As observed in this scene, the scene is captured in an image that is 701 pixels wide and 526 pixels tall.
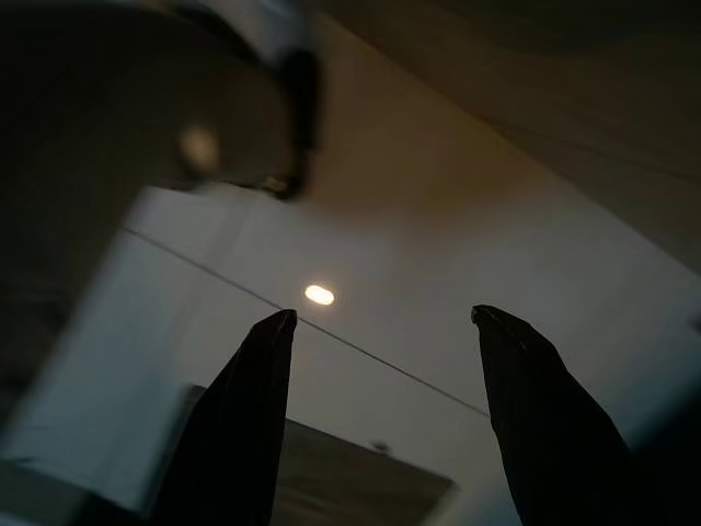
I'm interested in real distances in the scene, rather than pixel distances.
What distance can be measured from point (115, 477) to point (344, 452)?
0.48 m

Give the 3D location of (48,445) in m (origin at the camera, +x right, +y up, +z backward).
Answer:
(-0.597, -0.381, -0.861)

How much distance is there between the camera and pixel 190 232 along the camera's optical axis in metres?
0.66

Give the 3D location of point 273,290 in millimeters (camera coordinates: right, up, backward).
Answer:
(-124, -60, -694)

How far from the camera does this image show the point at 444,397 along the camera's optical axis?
0.77 m

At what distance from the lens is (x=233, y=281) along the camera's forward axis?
27.11 inches

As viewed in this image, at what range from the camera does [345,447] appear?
0.82 metres

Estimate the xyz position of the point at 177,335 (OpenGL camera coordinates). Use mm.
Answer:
(-291, -139, -735)

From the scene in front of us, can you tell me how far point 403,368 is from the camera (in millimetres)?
744

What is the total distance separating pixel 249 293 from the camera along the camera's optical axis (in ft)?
2.29

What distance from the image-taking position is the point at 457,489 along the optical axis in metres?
0.85

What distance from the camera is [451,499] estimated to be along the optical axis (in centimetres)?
85.7

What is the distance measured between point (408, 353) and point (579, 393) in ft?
2.20

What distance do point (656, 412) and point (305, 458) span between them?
0.70m

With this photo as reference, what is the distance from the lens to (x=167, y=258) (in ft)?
2.23
